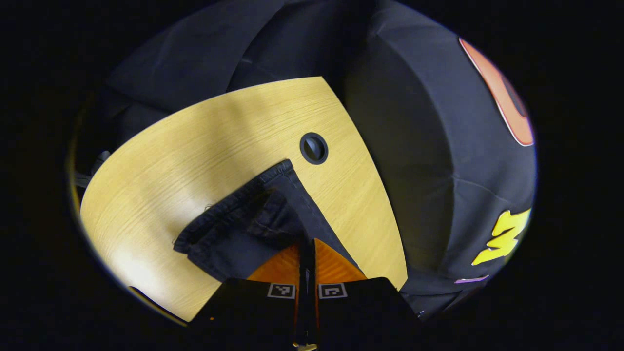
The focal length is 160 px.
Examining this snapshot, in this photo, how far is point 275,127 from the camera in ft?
0.678

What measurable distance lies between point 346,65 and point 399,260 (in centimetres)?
71.5

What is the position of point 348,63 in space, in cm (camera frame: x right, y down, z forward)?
(7.7, -27.7, 23.8)

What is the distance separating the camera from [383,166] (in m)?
0.346

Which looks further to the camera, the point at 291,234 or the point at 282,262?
the point at 291,234

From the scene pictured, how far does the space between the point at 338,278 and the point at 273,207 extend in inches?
5.00

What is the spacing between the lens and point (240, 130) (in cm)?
17.3

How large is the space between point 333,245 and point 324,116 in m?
0.268

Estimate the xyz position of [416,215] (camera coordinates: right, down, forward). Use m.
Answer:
(0.282, 0.114, 0.344)

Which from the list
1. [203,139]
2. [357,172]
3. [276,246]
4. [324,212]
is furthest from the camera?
[357,172]

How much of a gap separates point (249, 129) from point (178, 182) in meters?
0.115

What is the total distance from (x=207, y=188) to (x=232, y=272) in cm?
11.5

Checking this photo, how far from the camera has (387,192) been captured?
386 millimetres

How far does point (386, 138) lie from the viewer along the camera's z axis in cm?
29.7

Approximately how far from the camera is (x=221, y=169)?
0.154 metres

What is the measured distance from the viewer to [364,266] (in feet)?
1.023

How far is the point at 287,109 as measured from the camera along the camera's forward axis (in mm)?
224

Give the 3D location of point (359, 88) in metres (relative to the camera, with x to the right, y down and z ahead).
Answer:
(0.099, -0.213, 0.268)

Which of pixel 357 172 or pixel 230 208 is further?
pixel 357 172

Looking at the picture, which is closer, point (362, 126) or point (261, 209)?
point (261, 209)

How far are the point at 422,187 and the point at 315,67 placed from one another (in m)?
0.413

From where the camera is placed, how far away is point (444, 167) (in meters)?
0.224

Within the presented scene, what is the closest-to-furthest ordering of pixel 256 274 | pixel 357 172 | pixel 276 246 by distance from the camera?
pixel 256 274 < pixel 276 246 < pixel 357 172
